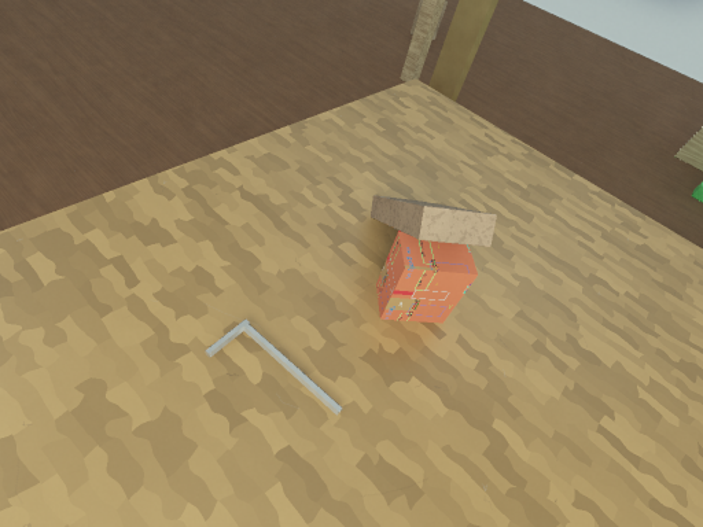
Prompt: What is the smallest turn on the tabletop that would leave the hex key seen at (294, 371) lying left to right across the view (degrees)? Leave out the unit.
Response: 39

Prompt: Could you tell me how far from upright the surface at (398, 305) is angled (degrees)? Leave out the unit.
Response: 0

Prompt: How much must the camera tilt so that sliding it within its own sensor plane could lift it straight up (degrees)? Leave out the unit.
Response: 49

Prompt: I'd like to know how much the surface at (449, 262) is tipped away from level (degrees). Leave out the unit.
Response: 0

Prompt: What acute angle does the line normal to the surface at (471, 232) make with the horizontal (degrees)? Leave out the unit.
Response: 38

